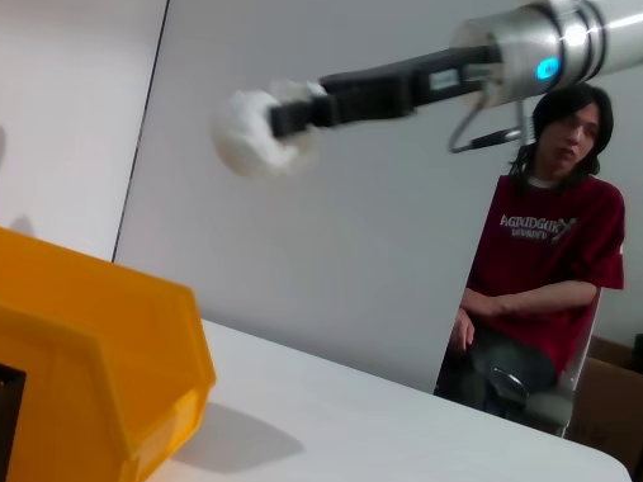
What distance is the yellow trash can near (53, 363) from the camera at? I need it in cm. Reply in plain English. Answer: The distance from the camera to the yellow trash can near (53, 363) is 44.2 cm.
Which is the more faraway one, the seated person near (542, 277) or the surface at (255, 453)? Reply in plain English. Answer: Of the seated person near (542, 277) and the surface at (255, 453), the one sitting further away is the seated person near (542, 277).
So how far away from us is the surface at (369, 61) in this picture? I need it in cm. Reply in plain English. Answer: The surface at (369, 61) has a depth from the camera of 83.8 cm.
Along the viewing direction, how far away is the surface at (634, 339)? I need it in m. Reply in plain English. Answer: The estimated depth of the surface at (634, 339) from the camera is 2.879 m.
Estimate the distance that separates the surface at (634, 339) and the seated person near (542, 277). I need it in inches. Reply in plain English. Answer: The straight-line distance between the surface at (634, 339) and the seated person near (542, 277) is 30.7 in.
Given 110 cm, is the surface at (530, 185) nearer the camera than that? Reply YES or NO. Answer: NO
